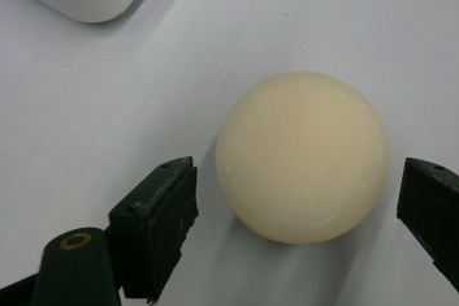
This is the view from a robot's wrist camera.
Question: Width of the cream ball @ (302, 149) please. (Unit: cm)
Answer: 6.2 centimeters

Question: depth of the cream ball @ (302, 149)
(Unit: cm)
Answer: 9.9 centimeters

